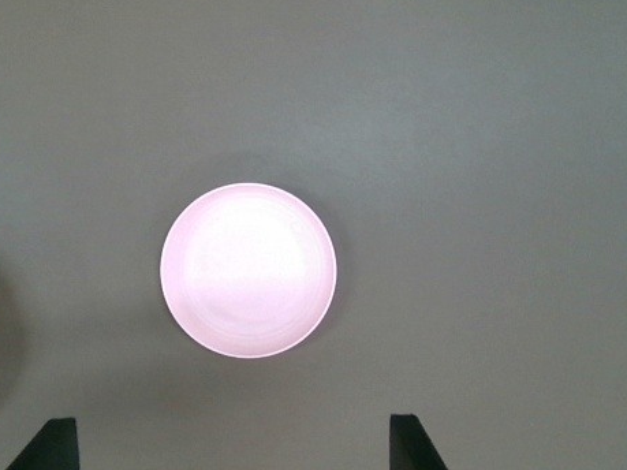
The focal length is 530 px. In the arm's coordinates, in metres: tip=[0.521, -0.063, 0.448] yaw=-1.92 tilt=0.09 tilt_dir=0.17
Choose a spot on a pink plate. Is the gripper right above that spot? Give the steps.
Pink plate: at (249, 258)
Spot straight below the gripper: (274, 270)
Offset right in the picture ≈ -0.029 m
Offset up in the picture ≈ 0.014 m
Picture right, in the arm's axes = (cos(yaw), sin(yaw)) = (cos(-1.92), sin(-1.92)) = (-0.342, -0.940)
Picture up, in the arm's axes = (-sin(yaw), cos(yaw)) = (0.940, -0.342)
Move = offset right · picture right + offset up · picture up = -0.029 · (-0.342, -0.940) + 0.014 · (0.940, -0.342) = (0.023, 0.022) m
New position = tip + move = (0.521, -0.063) + (0.023, 0.022) = (0.544, -0.041) m
Length of the move = √(0.023² + 0.022²) = 0.032 m
Lined up (within 0.02 m)? 0.032 ≥ 0.02, so no
